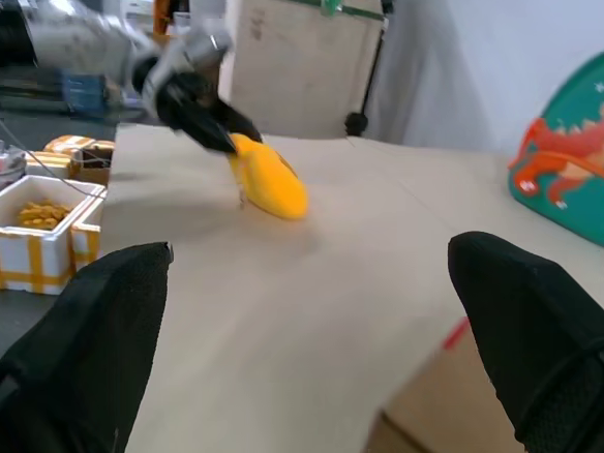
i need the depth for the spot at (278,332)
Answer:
28.4 centimeters.
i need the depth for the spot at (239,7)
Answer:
91.7 centimeters.
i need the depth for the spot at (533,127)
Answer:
62.5 centimeters.
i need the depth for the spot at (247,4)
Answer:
91.6 centimeters.
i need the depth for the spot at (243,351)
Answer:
26.2 centimeters.
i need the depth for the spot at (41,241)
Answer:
115.7 centimeters.
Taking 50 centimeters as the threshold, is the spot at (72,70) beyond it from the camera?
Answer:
No.
